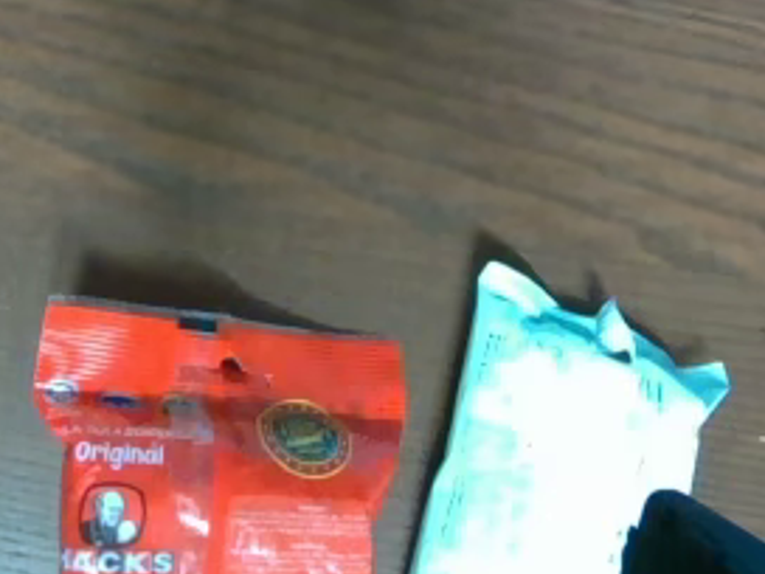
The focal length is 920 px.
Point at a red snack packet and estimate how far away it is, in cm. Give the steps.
Location: (226, 417)
Edge pixels: (62, 508), (369, 545)
Apparent size = √((369 - 62)² + (545 - 508)²) = 309 px
True size ≈ 8.6 cm
Depth = focal length × true size / apparent size = 920 × 8.6 / 309 = 25.6 cm
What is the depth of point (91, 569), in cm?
24.0
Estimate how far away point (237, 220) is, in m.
0.299
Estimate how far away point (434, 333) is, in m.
0.298
